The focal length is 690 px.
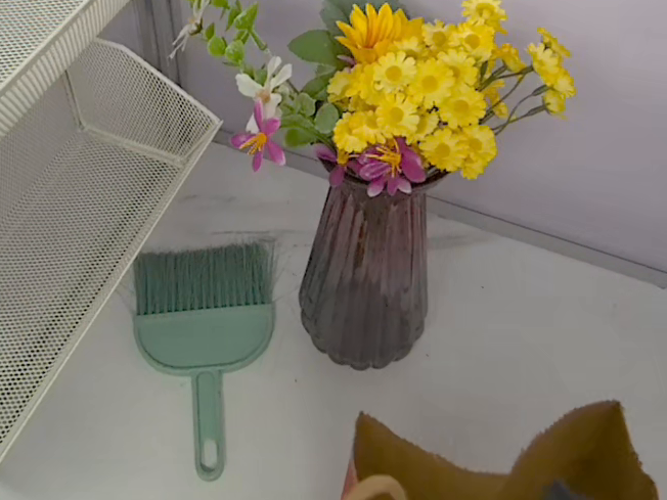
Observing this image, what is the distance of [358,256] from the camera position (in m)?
0.51

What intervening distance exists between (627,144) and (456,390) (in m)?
0.23

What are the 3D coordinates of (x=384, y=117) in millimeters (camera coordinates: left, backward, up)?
(-23, -360, 66)

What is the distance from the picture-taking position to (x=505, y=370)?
1.978 feet

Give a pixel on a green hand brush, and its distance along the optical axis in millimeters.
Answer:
(204, 318), 600 millimeters

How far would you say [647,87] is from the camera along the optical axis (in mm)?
555

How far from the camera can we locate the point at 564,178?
64.5 centimetres

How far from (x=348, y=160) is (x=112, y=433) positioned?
28.9cm

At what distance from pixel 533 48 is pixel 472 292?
29.6cm

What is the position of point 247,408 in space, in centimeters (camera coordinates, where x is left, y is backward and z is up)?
(7.4, -56.4, -11.5)

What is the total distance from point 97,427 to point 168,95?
0.25 m

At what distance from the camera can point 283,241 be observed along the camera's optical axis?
2.150ft

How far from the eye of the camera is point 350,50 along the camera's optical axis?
431 millimetres

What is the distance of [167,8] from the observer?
64.9 cm

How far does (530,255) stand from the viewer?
67.1 cm
